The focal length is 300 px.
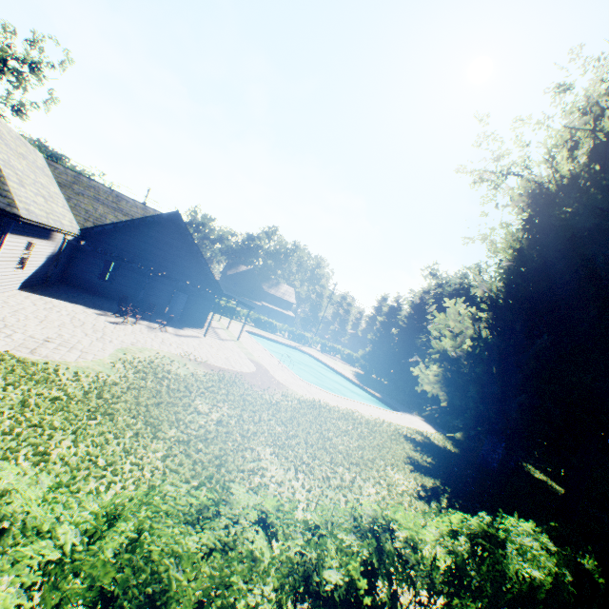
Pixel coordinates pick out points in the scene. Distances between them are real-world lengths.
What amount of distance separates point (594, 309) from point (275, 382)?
56.5 ft

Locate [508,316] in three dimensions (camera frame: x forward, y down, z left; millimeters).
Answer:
(16844, 658, -11291)

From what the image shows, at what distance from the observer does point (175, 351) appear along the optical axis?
15195 mm

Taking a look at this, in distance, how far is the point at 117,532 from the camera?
2596mm

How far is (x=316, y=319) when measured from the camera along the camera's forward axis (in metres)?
78.4

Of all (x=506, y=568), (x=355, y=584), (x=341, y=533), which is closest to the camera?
(x=355, y=584)

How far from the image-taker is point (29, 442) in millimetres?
5484

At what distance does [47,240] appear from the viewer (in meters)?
15.6

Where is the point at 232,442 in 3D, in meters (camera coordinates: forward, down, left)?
(8.34, 3.79, 1.97)

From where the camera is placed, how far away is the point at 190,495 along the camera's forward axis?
130 inches

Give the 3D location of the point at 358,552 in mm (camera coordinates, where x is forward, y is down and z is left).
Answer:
(3535, 2878, -624)

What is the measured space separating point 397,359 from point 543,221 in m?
25.0

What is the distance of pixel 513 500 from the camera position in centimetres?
1348

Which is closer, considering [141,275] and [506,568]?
[506,568]

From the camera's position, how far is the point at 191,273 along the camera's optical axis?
24.0m

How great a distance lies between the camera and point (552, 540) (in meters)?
6.54

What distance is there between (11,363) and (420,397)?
110 feet

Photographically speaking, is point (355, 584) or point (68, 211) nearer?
point (355, 584)

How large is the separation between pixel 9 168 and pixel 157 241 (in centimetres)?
961

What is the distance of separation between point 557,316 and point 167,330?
73.0 feet

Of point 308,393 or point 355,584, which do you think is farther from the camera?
point 308,393

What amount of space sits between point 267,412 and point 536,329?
630 inches

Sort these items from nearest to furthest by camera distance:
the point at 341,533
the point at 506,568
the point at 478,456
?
the point at 341,533
the point at 506,568
the point at 478,456
